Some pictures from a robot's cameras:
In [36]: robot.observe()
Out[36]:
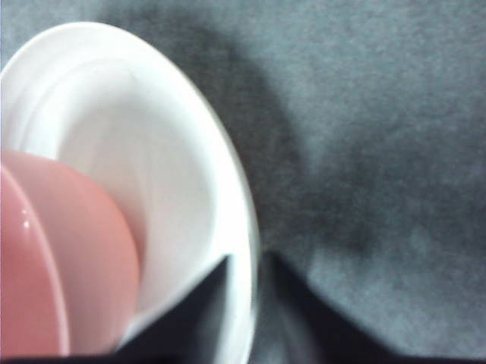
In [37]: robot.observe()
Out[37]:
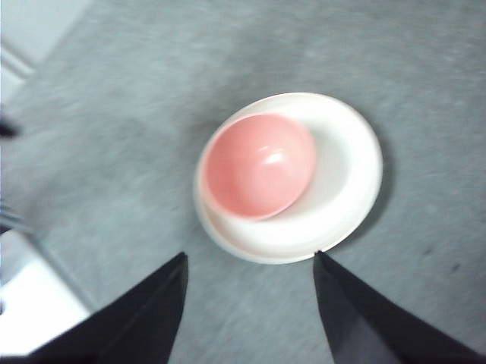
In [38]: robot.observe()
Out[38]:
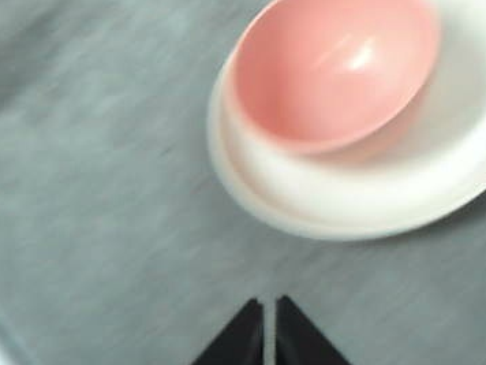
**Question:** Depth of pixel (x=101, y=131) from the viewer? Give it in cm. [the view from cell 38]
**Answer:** 46.2 centimeters

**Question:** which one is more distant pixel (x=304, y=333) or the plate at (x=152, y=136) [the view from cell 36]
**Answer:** the plate at (x=152, y=136)

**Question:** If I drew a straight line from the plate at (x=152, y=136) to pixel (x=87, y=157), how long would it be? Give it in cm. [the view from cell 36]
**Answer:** 4.6 centimeters

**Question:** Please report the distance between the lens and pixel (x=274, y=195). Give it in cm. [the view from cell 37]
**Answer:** 37.9 centimeters

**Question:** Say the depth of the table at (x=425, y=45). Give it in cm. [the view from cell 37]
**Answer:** 39.4 centimeters

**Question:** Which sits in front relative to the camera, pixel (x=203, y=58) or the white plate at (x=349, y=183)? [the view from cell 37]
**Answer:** the white plate at (x=349, y=183)

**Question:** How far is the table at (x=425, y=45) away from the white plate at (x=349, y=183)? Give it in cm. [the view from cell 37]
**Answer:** 19.1 centimeters

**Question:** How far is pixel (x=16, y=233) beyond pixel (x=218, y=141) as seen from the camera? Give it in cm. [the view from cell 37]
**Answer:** 13.8 centimeters

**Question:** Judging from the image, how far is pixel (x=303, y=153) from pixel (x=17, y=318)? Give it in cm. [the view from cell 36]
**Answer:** 16.1 centimeters

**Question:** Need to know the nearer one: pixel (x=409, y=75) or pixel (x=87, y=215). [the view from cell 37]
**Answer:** pixel (x=409, y=75)

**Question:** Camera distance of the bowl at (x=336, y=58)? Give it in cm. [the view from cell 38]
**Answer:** 39.5 centimeters

